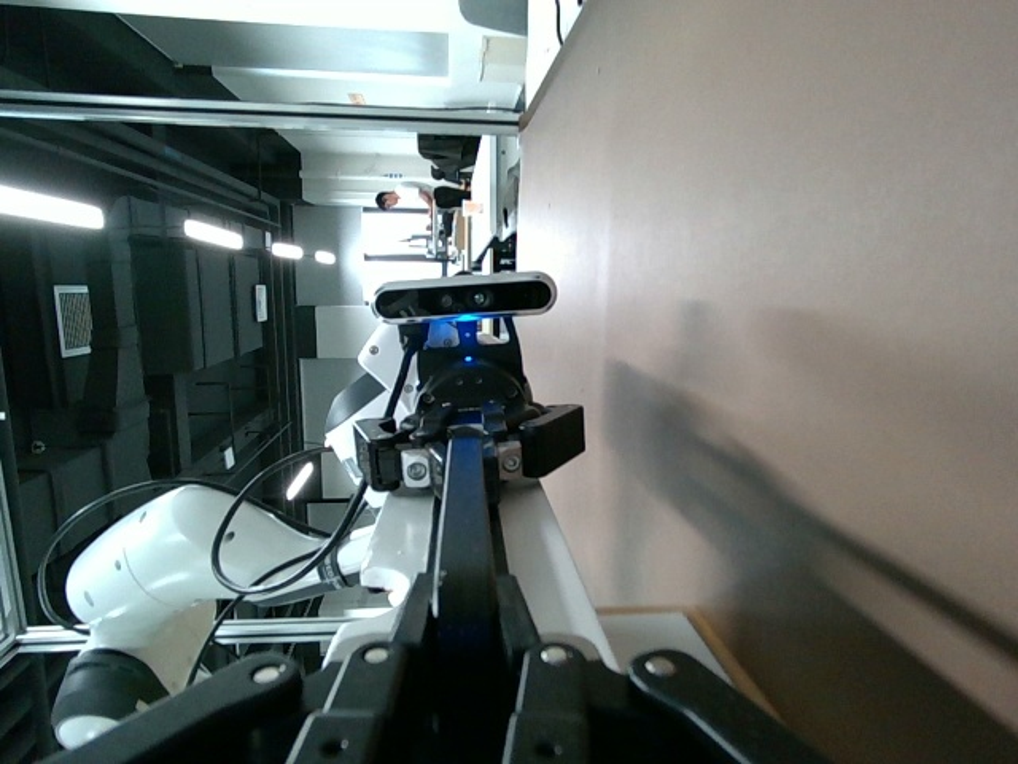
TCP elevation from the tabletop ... 0.158m
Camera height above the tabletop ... 0.165m
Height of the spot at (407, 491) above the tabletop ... 0.182m
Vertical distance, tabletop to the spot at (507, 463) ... 0.138m
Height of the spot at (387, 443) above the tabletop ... 0.191m
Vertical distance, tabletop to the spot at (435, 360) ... 0.170m
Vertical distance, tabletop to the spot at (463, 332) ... 0.155m
